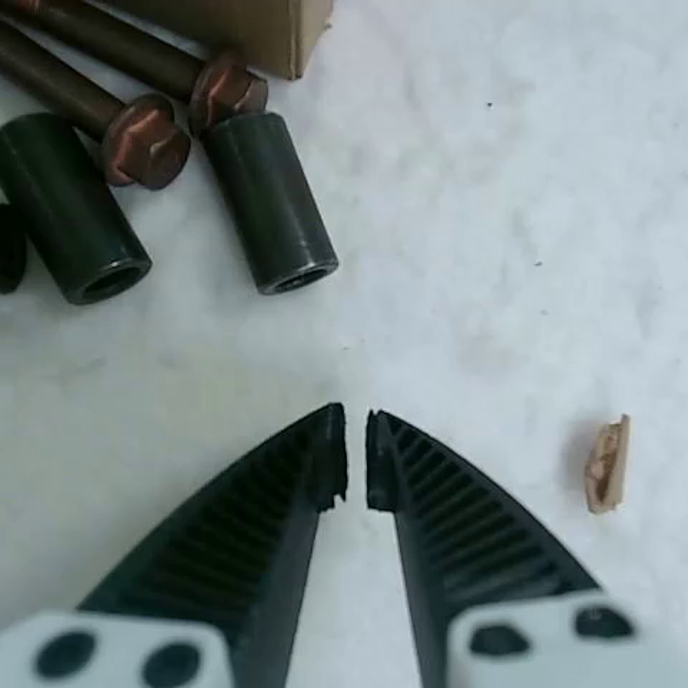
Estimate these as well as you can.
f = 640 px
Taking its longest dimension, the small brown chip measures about 20mm.
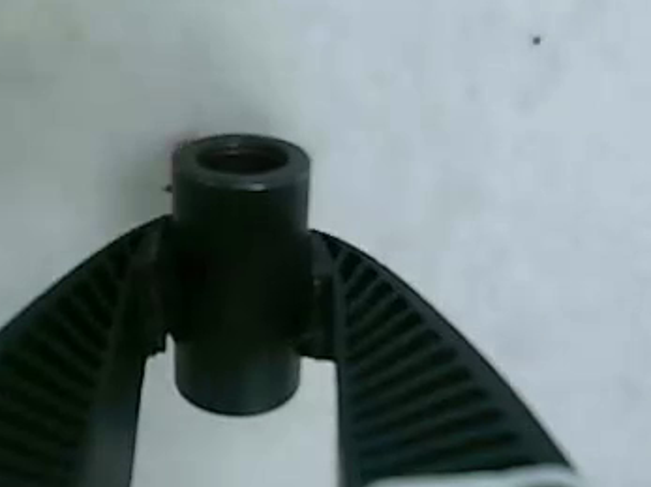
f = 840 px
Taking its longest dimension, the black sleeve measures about 40mm.
